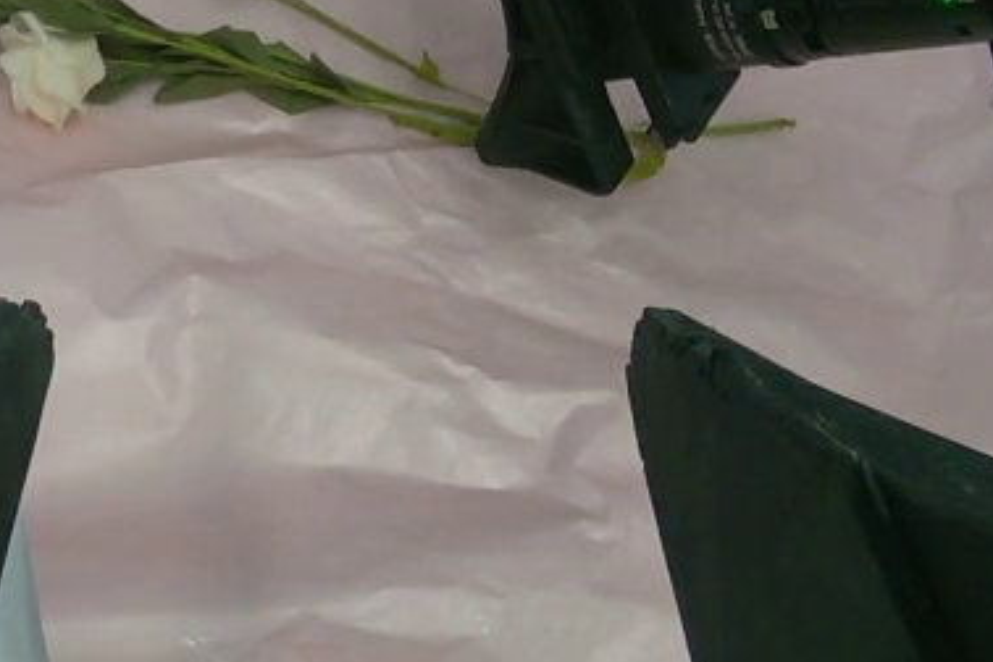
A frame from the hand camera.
When laying out callouts, which side of the small cream rose at (x=53, y=69), right or left, is nearer the gripper?
Right
Taking x to grow rightward, would the offset dx = x_centre - x_object for the pink paper at (x=340, y=516) be positive or negative?
Positive
Could the gripper sweep through the whole right half of the photo and hit the small cream rose at (x=53, y=69)?
No
In a list sorted by decreasing x-coordinate, would an object exactly at the image centre come before or after the pink paper at (x=340, y=516)?
Before
